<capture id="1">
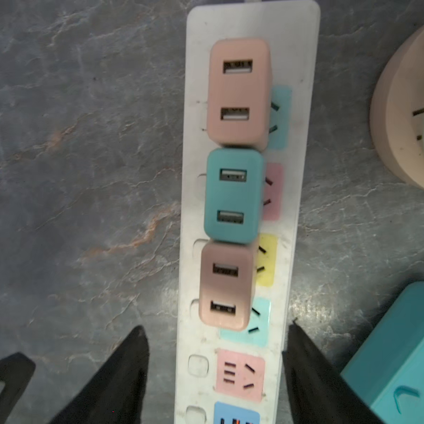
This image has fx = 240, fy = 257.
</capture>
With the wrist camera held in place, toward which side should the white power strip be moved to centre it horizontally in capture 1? Left
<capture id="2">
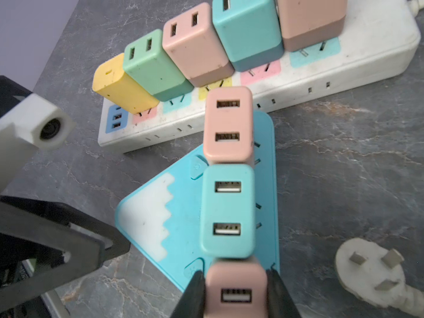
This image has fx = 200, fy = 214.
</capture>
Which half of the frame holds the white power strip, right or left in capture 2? Right
